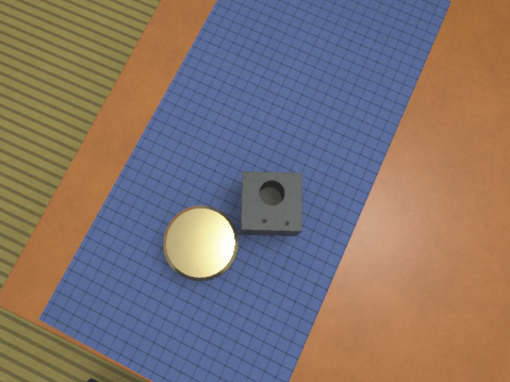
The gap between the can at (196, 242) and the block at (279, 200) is 4 millimetres.
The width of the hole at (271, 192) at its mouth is 28 millimetres.
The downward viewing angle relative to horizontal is 79 deg.
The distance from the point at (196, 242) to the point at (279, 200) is 108 millimetres.
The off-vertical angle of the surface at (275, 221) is 90 deg.
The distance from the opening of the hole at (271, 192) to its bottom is 38 millimetres.
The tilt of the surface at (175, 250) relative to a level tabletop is 0 deg.
